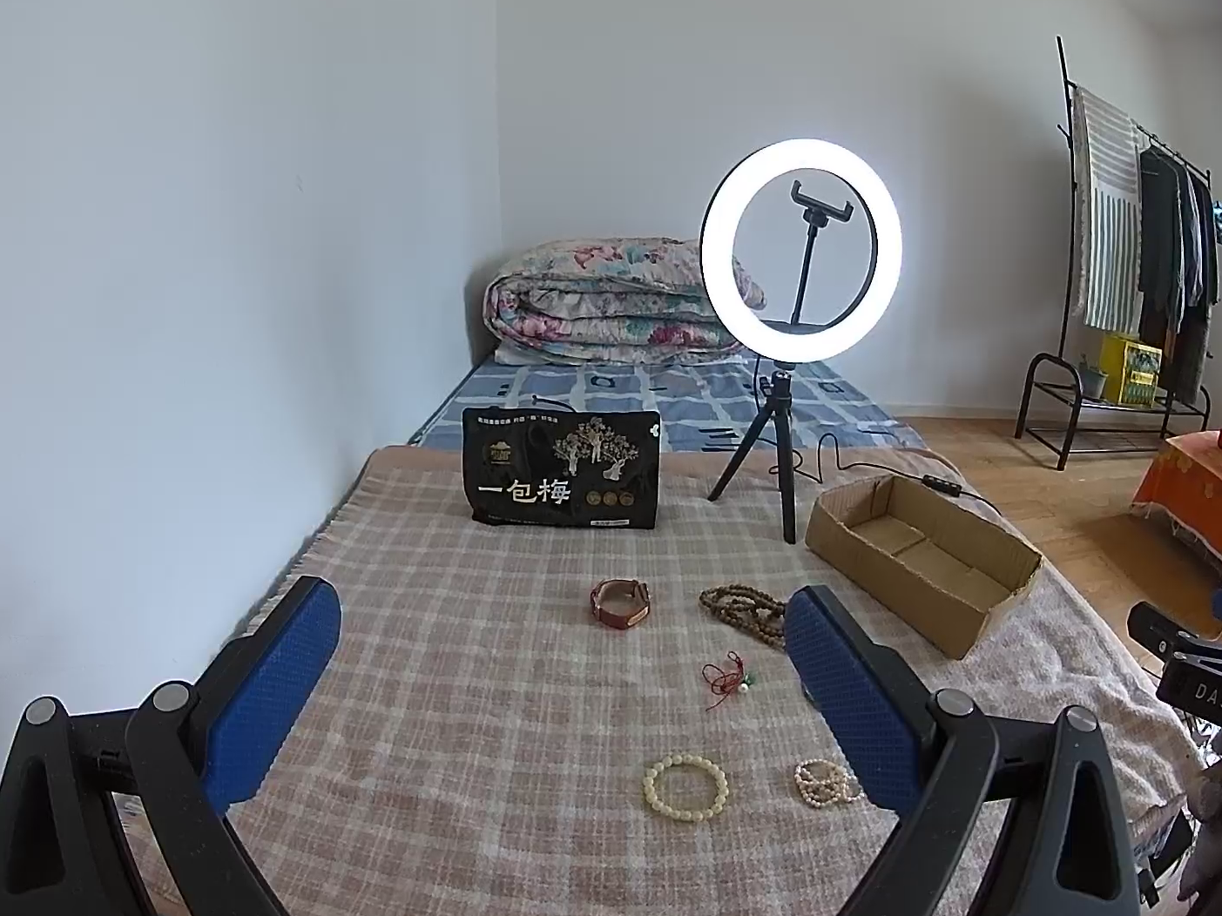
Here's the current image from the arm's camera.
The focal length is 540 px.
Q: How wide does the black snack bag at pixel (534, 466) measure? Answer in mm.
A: 139
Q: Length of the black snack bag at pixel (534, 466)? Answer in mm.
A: 234
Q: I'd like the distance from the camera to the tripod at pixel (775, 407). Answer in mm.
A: 616
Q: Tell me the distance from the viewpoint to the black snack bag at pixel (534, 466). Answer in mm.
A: 641
